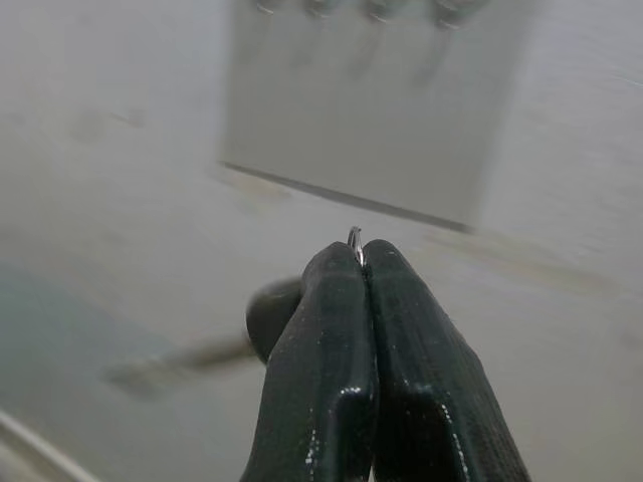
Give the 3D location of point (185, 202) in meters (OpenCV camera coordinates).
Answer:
(-0.173, -0.044, 0.518)

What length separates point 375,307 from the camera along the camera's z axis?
70mm

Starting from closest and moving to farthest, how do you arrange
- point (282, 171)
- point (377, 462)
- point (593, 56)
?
point (377, 462)
point (593, 56)
point (282, 171)

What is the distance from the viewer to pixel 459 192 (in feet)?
1.20

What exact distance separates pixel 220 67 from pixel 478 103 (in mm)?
269

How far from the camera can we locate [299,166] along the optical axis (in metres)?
0.43

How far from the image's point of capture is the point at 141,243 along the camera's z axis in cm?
58.1

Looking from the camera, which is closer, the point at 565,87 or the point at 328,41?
the point at 565,87

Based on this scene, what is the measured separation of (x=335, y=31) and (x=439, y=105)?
11.8cm

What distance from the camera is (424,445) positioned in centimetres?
5.6

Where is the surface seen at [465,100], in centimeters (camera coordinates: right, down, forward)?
(12.1, -11.4, 34.1)

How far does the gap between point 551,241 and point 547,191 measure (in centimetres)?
4.4

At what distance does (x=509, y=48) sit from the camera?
1.047 feet

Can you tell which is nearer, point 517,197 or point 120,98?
point 517,197

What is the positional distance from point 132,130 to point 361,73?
322mm

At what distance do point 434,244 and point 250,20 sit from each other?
28.5cm

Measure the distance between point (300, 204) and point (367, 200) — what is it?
0.08 meters

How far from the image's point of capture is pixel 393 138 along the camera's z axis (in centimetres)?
37.5

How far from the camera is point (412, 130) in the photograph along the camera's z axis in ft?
1.20

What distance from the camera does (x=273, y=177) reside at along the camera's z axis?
44.6 cm

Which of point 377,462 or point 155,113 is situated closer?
point 377,462

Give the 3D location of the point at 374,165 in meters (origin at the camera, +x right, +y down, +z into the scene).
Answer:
(0.050, -0.068, 0.391)

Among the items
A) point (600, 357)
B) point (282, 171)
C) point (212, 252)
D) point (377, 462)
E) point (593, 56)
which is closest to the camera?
point (377, 462)
